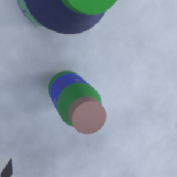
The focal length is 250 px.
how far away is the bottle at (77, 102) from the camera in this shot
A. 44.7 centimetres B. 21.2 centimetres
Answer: B.
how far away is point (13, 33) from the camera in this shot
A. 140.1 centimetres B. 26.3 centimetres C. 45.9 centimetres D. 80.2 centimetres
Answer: B.
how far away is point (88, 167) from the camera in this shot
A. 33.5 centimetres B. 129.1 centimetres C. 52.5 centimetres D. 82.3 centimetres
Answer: A.
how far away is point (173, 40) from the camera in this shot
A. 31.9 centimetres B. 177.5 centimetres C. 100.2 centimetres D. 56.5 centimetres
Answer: A.
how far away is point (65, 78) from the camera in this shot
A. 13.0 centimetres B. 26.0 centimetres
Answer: B.
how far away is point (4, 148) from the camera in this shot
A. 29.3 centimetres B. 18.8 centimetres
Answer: A.
